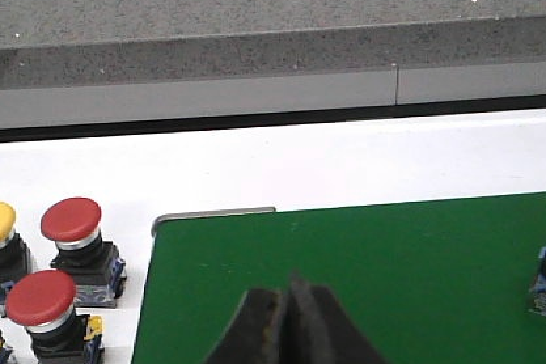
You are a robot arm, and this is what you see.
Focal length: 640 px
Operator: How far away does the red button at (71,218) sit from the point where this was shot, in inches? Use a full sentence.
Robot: Looking through the camera, the red button at (71,218) is about 16.0 inches away.
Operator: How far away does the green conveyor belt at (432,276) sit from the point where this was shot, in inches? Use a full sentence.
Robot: Looking through the camera, the green conveyor belt at (432,276) is about 14.1 inches away.
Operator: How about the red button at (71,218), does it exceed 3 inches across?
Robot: no
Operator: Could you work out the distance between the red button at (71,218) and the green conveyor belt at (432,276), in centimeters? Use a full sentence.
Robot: The actual distance between the red button at (71,218) and the green conveyor belt at (432,276) is close to 22.5 centimeters.
